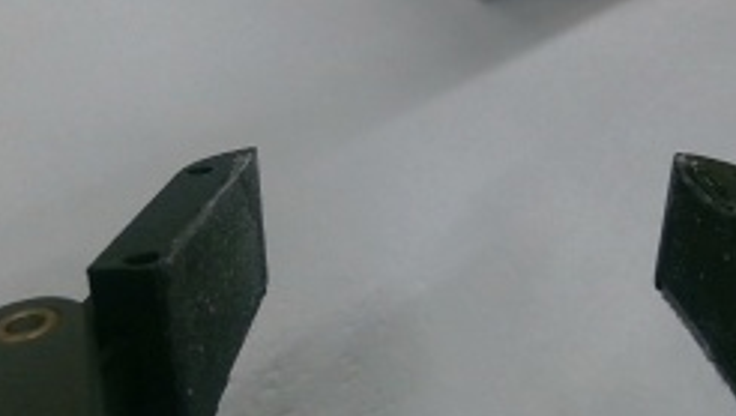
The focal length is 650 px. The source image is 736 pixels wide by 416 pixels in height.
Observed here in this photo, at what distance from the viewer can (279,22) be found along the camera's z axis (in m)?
0.187

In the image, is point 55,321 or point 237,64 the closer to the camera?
point 55,321

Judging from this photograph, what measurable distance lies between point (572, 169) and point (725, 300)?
0.285 feet

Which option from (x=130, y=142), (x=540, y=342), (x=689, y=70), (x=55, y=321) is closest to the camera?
(x=55, y=321)

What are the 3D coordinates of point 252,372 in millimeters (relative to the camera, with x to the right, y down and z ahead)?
(-23, 33, 133)

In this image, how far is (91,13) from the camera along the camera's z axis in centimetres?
18.4

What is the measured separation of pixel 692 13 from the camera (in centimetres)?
20.5

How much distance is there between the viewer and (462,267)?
0.488ft

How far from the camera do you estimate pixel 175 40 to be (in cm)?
18.1

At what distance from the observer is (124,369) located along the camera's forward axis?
7.7 centimetres

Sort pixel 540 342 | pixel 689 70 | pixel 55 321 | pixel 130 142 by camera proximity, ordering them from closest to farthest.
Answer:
1. pixel 55 321
2. pixel 540 342
3. pixel 130 142
4. pixel 689 70

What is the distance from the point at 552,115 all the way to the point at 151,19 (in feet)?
0.373

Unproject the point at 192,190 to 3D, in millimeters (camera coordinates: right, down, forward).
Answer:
(-24, -2, 93)

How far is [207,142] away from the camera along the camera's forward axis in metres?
0.163

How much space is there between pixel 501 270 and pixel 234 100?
0.264 ft

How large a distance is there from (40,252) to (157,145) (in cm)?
3.6

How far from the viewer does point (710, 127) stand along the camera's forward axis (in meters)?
0.178

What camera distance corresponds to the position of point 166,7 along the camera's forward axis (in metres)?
0.187

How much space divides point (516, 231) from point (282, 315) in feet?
0.192

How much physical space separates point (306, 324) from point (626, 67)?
12.3 centimetres

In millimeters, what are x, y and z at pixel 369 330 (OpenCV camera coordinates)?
(1, 26, 139)

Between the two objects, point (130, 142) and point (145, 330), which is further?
point (130, 142)

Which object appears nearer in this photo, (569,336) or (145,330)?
(145,330)
